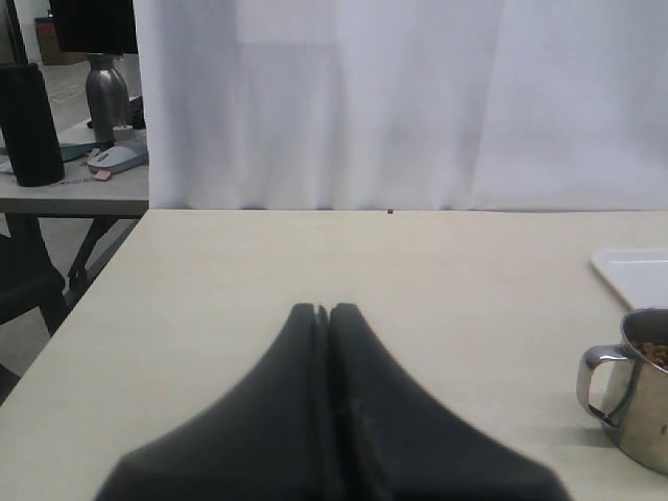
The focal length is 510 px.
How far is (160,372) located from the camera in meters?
0.415

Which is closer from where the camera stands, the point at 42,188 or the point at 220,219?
the point at 220,219

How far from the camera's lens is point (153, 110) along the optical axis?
634 mm

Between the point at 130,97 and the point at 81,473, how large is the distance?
1.004 meters

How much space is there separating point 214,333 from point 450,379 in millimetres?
206

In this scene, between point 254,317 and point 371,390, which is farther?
point 254,317

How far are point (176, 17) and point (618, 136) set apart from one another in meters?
0.551

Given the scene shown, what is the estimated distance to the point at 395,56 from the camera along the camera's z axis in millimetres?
602

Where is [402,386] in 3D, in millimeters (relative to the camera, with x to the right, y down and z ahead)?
(11, 25, 80)

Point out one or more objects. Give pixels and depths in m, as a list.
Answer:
- dark bottle (29,123): 0.806 m
- full mug (639,391): 0.327 m

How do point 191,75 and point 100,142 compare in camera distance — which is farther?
point 100,142

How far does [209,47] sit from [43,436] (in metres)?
0.431

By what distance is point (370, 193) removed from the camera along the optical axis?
0.683m

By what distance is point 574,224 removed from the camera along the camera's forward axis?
65.1 cm

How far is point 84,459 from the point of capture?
1.116 feet

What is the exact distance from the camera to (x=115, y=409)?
379mm

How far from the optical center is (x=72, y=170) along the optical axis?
902 millimetres

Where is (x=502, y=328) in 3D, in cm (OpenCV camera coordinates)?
(15.3, 9.1, 46.4)
